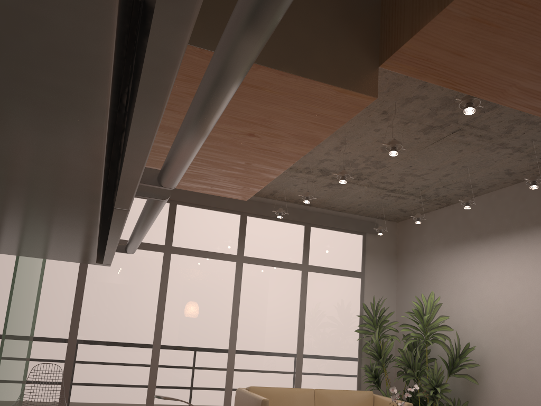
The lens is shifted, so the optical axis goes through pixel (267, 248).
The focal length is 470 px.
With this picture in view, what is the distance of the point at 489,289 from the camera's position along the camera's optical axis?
571cm

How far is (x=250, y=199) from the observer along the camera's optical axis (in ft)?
22.4

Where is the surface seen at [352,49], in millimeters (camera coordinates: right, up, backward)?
(429, 1001, -2348)

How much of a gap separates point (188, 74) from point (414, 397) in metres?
5.31

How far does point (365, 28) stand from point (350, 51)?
17 centimetres

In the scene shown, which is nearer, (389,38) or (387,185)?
(389,38)

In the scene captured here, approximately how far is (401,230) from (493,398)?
9.81ft

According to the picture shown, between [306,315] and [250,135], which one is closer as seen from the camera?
[250,135]

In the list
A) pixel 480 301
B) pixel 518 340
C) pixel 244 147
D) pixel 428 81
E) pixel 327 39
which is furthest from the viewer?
pixel 480 301

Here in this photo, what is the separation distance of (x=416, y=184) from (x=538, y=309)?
1.97m

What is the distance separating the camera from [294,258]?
6.92 m

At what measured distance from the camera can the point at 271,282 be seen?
674cm

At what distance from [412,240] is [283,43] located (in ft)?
18.3

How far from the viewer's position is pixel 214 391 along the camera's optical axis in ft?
20.4

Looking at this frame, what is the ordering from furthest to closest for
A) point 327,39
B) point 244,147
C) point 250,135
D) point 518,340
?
point 518,340 → point 244,147 → point 250,135 → point 327,39

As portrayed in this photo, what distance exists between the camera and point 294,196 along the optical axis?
264 inches

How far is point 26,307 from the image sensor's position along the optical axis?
9.66 feet

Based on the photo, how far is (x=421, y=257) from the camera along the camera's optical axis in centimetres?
699

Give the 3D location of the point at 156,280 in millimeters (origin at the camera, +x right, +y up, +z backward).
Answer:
(-1469, -425, -6168)

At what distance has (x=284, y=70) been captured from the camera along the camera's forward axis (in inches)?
86.3

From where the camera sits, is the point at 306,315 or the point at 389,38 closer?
the point at 389,38

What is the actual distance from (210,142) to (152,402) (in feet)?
13.2

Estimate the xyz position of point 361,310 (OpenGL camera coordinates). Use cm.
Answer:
(145, -95, -718)
